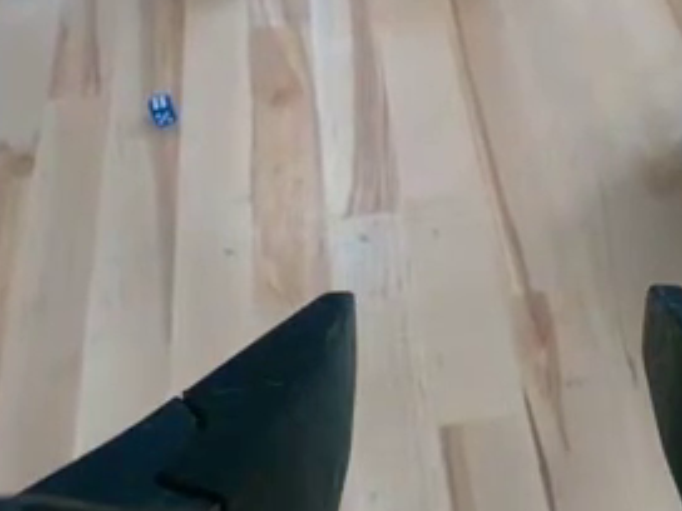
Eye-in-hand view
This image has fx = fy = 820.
Question: depth from camera for the tiny blue die at pixel column 161, row 108
Give it in centimeters. Digits only.
Answer: 53.1

Question: Could you figure out which of the spot at pixel column 277, row 108 and the spot at pixel column 78, row 351 is farther away?
Answer: spot at pixel column 277, row 108

Question: What is the depth value of the spot at pixel column 505, row 68 (centimeters)? Digits only.
Answer: 51.1

